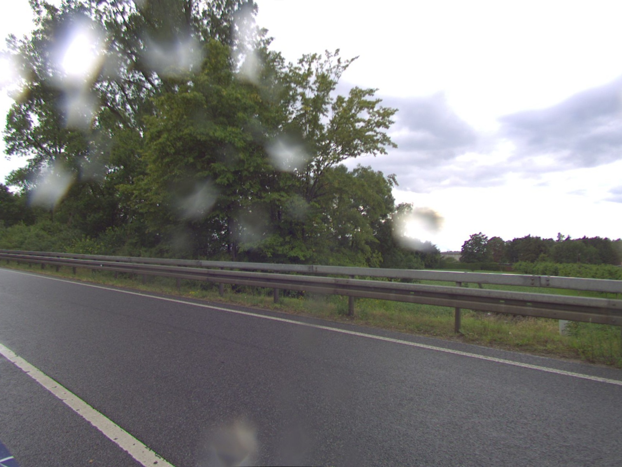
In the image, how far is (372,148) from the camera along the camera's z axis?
15128 millimetres

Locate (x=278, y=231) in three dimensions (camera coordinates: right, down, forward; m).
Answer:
(-1.19, -0.08, 14.19)

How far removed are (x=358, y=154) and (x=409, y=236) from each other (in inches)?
744

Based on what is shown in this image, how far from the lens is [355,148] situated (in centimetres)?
1311

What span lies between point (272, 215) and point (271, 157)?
6.91 feet

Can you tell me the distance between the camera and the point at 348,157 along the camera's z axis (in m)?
15.0

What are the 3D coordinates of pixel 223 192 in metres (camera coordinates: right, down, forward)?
(-3.11, -1.40, 13.58)

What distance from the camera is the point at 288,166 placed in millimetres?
13505

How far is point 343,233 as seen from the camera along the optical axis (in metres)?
15.0

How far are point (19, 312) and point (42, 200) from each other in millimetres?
48931

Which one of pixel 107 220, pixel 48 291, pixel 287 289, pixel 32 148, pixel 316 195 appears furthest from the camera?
pixel 32 148

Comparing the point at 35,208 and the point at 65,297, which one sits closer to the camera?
the point at 65,297

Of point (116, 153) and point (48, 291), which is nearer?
point (48, 291)

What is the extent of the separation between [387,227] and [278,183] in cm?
1689

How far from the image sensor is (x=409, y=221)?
3172 centimetres

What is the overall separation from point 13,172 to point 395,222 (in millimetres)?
43841

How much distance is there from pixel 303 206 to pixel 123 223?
1595 cm

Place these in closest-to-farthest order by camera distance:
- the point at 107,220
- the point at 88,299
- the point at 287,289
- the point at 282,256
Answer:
the point at 287,289, the point at 88,299, the point at 282,256, the point at 107,220

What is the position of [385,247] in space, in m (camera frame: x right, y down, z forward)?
(5.77, 1.08, 30.71)

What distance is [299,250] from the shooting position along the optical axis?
1335 centimetres

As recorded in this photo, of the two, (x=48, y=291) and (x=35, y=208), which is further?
(x=35, y=208)

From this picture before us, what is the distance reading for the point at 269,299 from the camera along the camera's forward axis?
13667mm

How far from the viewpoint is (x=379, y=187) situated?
13.6m
